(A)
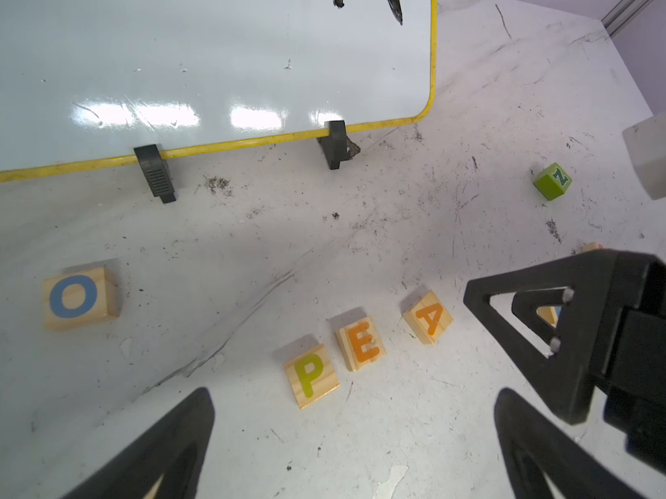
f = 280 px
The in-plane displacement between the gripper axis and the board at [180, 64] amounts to 0.119 meters left and 0.105 meters up.
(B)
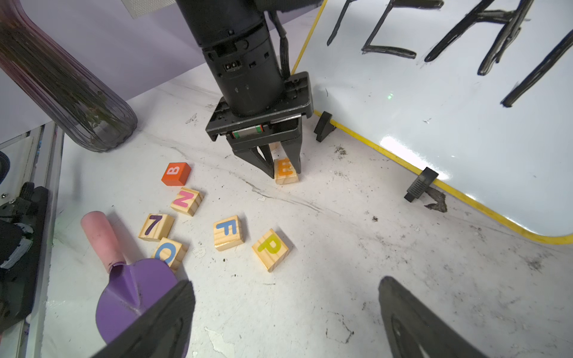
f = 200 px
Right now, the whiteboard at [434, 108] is 0.233 meters from the gripper tips.
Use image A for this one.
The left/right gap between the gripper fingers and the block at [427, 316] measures 0.058 meters right.
